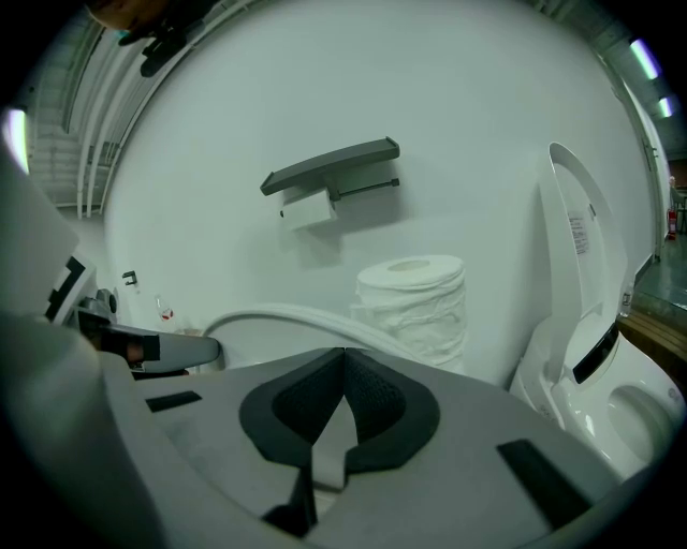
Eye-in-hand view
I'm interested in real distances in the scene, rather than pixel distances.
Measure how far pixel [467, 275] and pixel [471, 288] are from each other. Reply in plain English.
The Euclidean distance from pixel [467, 275] to pixel [471, 288] measures 40 millimeters.

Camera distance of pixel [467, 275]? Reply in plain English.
The z-distance from the camera to pixel [467, 275] is 347 millimeters.

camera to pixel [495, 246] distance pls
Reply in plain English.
The depth of pixel [495, 246] is 318 millimeters.

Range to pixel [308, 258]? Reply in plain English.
Pixel [308, 258] appears at a camera distance of 409 millimeters.

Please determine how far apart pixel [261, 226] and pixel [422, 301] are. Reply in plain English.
Between pixel [261, 226] and pixel [422, 301], the distance is 432 millimeters.

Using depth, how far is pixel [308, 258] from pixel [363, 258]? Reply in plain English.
The distance separating pixel [308, 258] and pixel [363, 258] is roughly 139 millimeters.

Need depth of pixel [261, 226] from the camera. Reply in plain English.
Pixel [261, 226] appears at a camera distance of 404 millimeters.

